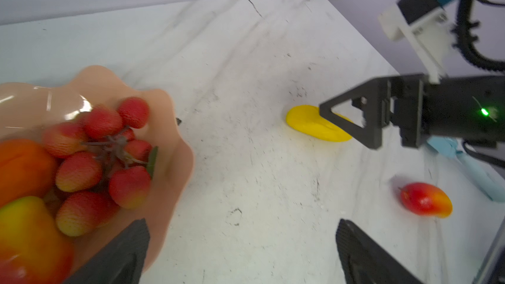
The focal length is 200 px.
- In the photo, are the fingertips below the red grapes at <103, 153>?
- Yes.
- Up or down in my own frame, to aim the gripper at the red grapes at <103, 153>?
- It's down in the gripper's frame.
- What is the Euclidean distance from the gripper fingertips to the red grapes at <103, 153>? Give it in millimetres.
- It measures 194 millimetres.
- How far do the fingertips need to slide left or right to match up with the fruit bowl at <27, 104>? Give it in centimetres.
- Roughly 26 centimetres left.
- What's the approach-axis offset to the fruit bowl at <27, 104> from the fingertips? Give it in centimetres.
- About 16 centimetres, forward only.
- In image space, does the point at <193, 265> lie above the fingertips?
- No.
